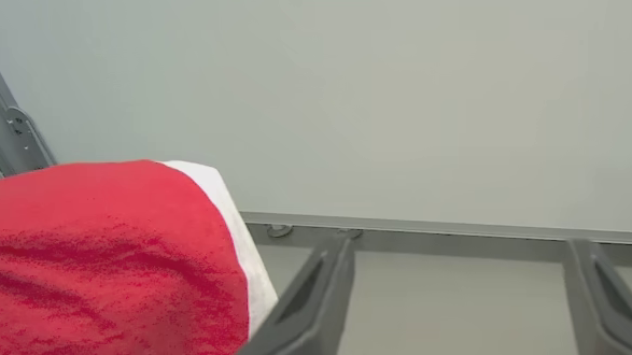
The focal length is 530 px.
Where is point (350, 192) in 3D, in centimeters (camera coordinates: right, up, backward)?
(4.7, -1.9, -70.7)

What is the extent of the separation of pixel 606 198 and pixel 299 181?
0.396 meters

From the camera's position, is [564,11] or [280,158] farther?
[280,158]

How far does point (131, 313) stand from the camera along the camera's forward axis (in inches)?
9.66

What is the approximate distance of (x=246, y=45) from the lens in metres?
0.634

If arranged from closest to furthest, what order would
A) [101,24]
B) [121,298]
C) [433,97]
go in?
[121,298] → [433,97] → [101,24]

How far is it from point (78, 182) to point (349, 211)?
0.494 metres

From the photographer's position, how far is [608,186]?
0.575 metres

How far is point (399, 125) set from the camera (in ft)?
2.052

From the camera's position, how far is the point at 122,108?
0.745 m

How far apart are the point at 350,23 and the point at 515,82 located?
187 mm

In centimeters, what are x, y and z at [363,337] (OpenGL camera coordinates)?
(5.9, -20.1, -65.5)

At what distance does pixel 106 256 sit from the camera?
0.242 m

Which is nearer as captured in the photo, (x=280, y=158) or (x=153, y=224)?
(x=153, y=224)

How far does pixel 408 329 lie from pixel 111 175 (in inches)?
18.59

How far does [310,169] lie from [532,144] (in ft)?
0.935

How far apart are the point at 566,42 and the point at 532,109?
82 millimetres

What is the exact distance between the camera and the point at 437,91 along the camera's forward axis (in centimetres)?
58.5

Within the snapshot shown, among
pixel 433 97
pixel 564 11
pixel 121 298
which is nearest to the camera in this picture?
pixel 121 298

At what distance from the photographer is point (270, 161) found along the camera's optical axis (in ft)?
2.364

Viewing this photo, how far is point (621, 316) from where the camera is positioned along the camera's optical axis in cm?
7.6

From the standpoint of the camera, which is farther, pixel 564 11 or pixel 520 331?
pixel 520 331

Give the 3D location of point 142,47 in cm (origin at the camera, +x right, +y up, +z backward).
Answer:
(-19.5, 15.0, -68.1)
